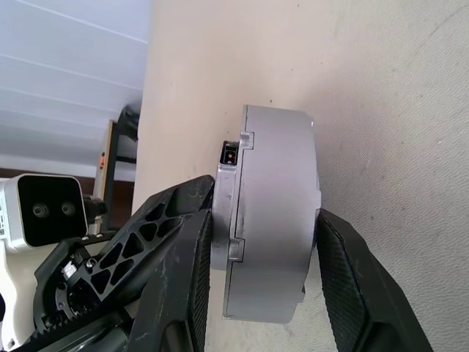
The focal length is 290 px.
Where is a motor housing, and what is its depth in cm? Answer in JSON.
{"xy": [271, 213], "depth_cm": 8.6}
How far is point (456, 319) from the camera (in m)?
0.09
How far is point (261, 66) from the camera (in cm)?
20.8
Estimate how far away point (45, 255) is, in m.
0.15
